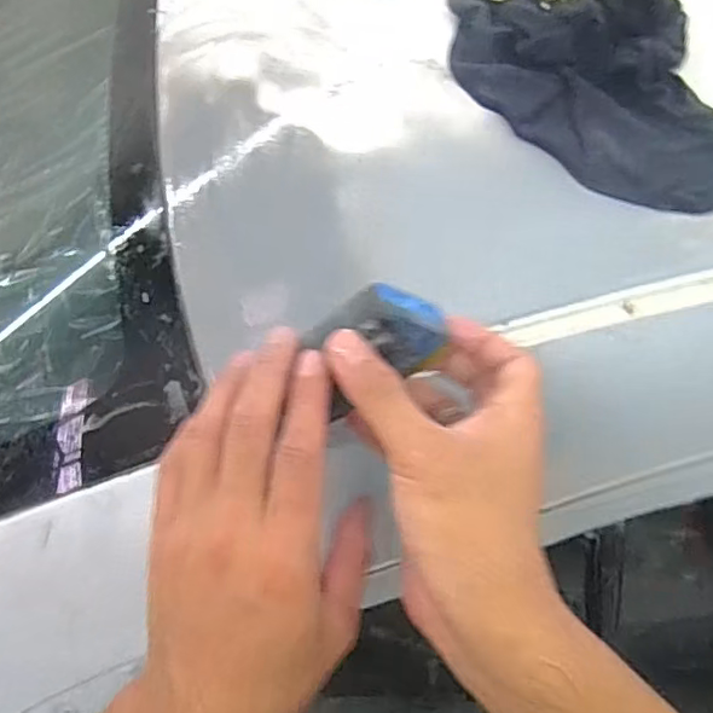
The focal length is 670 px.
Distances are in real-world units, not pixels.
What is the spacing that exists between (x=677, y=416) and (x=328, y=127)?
0.304 meters

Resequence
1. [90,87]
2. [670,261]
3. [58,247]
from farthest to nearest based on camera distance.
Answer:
[90,87] → [58,247] → [670,261]

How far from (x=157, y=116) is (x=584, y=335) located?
1.309 feet

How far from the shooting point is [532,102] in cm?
45.6

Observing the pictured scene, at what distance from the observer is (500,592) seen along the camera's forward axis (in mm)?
259

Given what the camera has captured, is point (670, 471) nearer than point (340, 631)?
No

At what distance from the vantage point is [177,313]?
0.491 metres

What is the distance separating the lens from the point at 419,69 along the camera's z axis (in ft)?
1.637

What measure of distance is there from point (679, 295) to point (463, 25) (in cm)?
24.9

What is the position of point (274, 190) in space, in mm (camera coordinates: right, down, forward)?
(-61, -123, 490)

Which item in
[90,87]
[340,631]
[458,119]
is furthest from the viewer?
[90,87]

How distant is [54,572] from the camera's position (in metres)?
0.473

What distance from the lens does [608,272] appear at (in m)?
0.424

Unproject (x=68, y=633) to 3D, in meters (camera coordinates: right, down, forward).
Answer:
(-0.207, 0.198, 0.485)

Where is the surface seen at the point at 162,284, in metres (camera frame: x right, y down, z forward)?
(-0.148, -0.055, 0.503)

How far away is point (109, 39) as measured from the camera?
0.661 metres

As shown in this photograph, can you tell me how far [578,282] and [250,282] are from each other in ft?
0.715

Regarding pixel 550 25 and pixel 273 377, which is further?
pixel 550 25

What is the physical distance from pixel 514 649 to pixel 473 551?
3.6 cm

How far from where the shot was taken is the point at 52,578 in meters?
0.474

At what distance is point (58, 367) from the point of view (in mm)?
512

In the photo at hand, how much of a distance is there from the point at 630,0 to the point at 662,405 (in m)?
0.257

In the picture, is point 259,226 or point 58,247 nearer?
point 259,226
